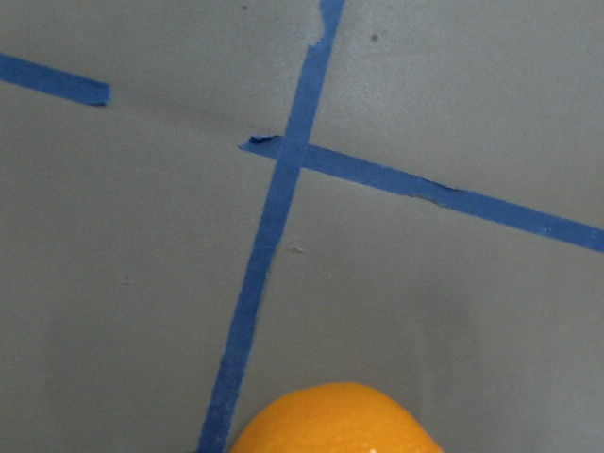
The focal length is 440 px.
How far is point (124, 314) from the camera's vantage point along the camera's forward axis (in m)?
0.157

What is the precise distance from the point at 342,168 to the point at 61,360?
0.406 ft

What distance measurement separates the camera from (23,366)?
15.0cm

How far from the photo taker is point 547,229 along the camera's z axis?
184 mm

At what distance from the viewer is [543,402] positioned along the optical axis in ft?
0.575

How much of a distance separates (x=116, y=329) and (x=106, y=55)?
0.337 feet

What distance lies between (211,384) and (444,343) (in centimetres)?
9.1

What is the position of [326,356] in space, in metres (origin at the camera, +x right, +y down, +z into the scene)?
(0.009, 0.050, 0.165)

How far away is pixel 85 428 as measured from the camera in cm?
15.1

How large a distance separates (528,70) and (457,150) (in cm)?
5.1

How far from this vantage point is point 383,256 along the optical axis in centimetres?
17.2

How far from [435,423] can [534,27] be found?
174 mm

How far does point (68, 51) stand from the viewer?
0.164 metres

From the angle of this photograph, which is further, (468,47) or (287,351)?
(468,47)

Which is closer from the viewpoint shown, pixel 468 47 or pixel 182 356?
pixel 182 356

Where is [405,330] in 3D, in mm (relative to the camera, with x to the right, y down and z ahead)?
(40, 41, 170)

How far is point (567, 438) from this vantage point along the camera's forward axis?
0.575ft

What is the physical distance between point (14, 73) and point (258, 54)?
0.296ft

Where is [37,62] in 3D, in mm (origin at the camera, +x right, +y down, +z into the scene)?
(-99, -60, 162)

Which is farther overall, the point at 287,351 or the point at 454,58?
the point at 454,58

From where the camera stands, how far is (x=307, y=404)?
13.5 cm
